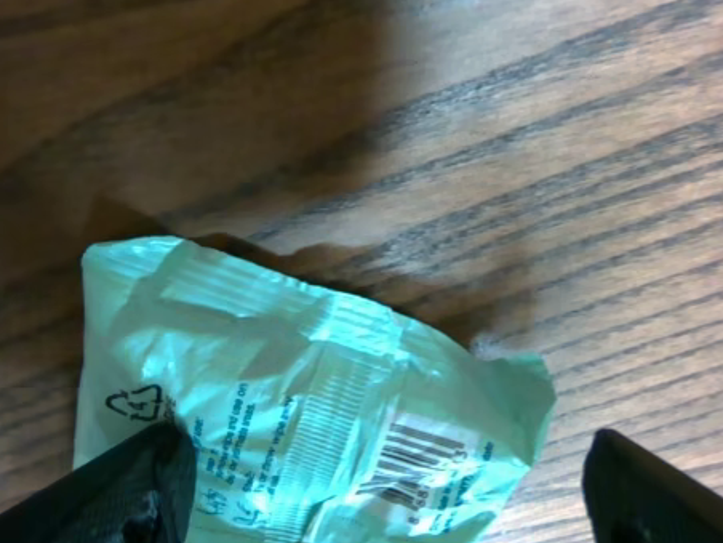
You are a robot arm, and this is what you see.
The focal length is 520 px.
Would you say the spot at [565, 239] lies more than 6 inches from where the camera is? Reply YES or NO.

NO.

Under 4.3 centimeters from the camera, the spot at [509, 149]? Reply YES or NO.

NO.

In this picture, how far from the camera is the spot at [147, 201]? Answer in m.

0.08

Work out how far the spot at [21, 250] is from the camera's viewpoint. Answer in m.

0.09

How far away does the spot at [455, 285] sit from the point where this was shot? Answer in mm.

98

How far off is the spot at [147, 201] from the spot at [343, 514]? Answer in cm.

6

